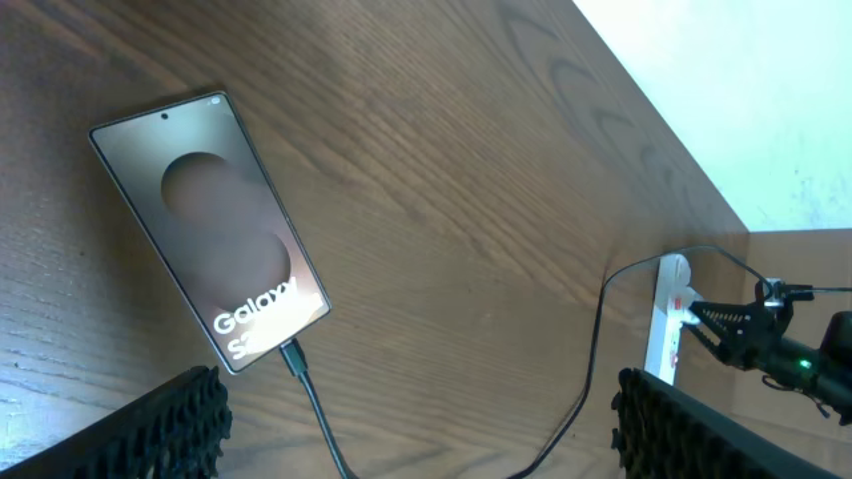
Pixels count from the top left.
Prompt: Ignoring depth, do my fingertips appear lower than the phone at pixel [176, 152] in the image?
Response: yes

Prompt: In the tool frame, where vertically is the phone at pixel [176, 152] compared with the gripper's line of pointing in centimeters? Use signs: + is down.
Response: -0.9

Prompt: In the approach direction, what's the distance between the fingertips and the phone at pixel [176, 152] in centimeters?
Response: 17.4

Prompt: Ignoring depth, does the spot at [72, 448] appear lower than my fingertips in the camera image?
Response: yes

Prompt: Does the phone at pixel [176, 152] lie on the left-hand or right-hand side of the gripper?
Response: left

